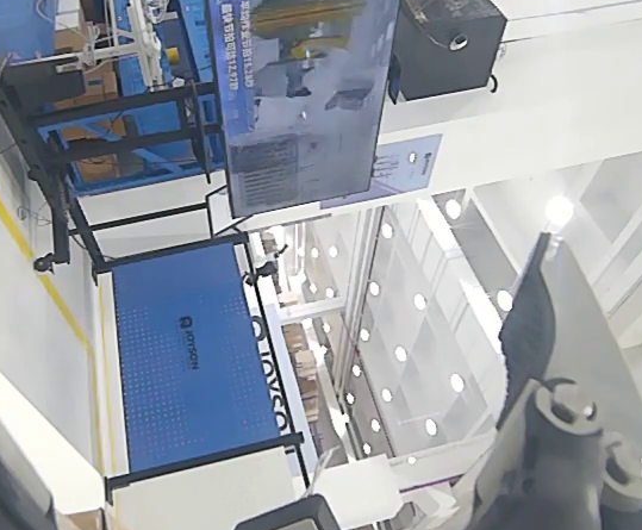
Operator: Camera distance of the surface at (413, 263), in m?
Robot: Approximately 6.45 m.
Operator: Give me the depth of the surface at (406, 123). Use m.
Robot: It's 3.65 m away.
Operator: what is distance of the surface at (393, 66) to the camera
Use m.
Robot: The depth is 3.47 m.
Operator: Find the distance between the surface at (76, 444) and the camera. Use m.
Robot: Around 2.82 m.
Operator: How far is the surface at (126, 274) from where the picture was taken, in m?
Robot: Around 3.95 m.
